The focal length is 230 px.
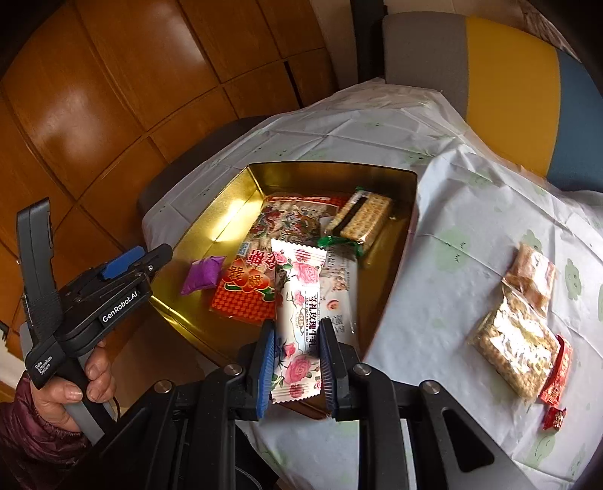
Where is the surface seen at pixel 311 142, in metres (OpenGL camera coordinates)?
(0.033, 0.263, -0.455)

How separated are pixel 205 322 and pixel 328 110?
627 mm

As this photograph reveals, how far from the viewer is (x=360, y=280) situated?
23.9 cm

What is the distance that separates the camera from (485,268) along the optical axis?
0.648 ft

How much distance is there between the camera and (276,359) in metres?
0.11

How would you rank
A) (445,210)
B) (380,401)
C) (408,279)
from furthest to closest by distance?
1. (445,210)
2. (408,279)
3. (380,401)

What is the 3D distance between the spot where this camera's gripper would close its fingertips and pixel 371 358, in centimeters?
10.4

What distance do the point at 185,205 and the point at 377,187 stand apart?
0.41 meters

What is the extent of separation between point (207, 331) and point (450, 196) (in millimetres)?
371

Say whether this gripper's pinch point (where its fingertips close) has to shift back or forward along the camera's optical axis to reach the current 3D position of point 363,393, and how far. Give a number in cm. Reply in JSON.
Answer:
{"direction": "back", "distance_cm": 6.0}

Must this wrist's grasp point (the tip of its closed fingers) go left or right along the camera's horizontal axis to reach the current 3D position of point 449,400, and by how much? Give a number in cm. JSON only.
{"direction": "right", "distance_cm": 5.0}

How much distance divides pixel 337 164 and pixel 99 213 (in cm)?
90.9

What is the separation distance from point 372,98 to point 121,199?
3.220 ft

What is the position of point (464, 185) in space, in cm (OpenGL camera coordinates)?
(24.9, 11.5, -26.2)

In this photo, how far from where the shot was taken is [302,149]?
17.55 inches

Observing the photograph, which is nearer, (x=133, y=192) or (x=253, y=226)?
(x=253, y=226)

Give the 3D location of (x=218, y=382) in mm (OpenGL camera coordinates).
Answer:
(-27, -41, -70)

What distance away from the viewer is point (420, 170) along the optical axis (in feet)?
0.98

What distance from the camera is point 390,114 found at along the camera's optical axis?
43.4 cm

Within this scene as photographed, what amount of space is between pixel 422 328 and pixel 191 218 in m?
0.44

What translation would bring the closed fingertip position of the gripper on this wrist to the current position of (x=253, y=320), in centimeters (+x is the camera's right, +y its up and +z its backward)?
(-4.7, -2.6, -11.5)

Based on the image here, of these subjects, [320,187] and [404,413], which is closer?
[404,413]

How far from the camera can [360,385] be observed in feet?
0.24

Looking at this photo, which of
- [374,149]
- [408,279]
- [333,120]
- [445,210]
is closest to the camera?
[408,279]

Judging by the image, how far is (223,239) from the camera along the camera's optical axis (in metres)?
0.35

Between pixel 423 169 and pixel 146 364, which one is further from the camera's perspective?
pixel 146 364

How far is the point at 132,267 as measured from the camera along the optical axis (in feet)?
0.51
